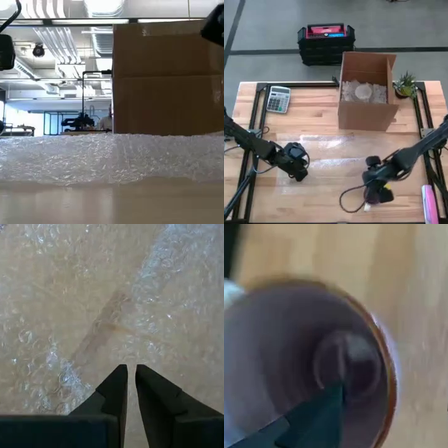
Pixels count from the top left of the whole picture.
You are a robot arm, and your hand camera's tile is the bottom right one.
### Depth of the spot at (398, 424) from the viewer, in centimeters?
18.2 centimeters

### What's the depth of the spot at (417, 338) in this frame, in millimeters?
174 millimeters

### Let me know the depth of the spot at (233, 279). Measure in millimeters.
211 millimeters

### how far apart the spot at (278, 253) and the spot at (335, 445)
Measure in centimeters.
15.0 centimeters

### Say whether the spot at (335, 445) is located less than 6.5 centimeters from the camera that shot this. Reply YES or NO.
NO

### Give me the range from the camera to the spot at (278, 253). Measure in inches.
7.9 inches

